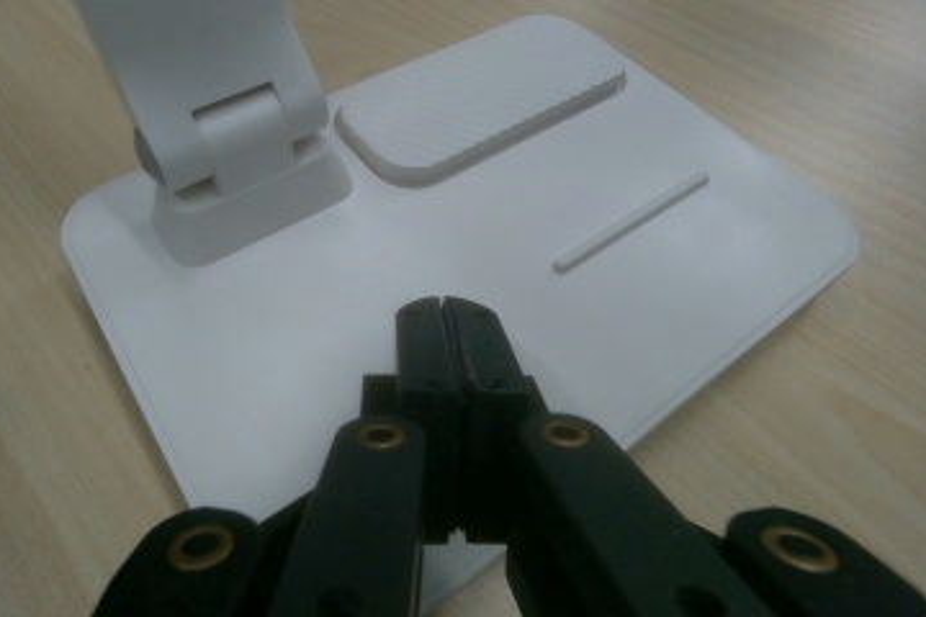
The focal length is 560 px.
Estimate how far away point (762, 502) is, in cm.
11.6
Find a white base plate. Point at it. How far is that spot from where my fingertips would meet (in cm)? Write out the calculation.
Where the fingertips would meet: pixel (434, 341), depth ≈ 11.2 cm
White base plate: pixel (248, 338), depth ≈ 11.8 cm
Forward = object depth - fingertip depth = 11.8 - 11.2 = 0.6 cm
Right of the fingertips ≈ -3.9 cm
Down from the fingertips ≈ 0.0 cm
Straight-line distance = sqrt(forward^2 + right^2 + down^2) = sqrt(0.6^2 + (-3.9)^2 + 0.0^2) = 3.9 cm
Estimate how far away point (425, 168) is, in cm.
14.0
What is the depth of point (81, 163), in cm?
17.0
